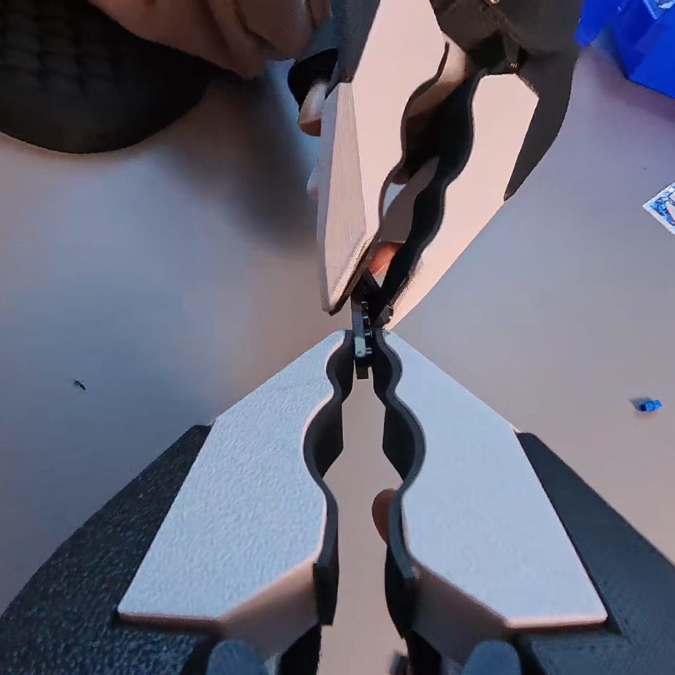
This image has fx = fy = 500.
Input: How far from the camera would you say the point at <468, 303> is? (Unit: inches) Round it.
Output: 11 inches.
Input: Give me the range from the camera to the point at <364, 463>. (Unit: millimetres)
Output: 206 millimetres.
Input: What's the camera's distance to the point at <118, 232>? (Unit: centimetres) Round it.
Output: 24 centimetres.
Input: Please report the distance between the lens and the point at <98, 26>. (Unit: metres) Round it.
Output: 0.29 metres.
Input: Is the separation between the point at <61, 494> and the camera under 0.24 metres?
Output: Yep.
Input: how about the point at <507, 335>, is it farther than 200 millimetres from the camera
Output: Yep.
